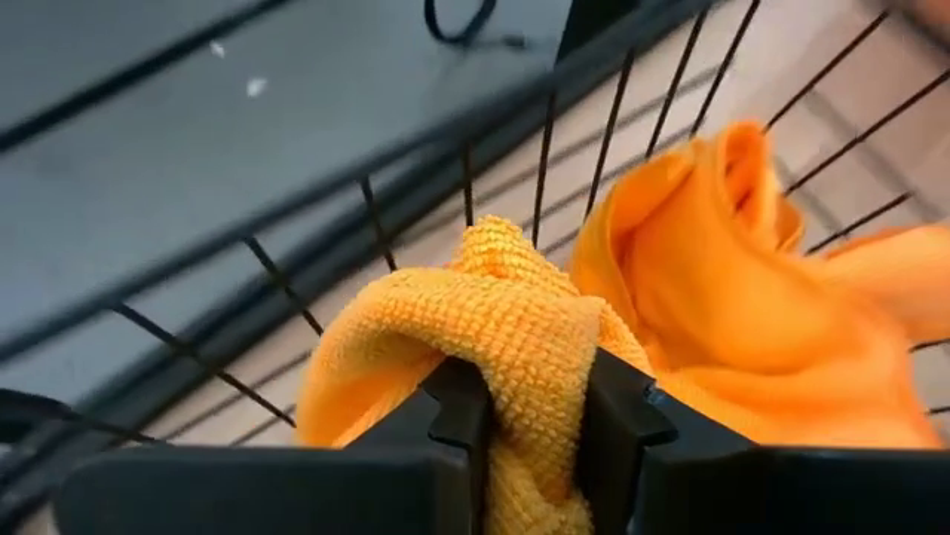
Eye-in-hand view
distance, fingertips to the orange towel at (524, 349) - 34 mm
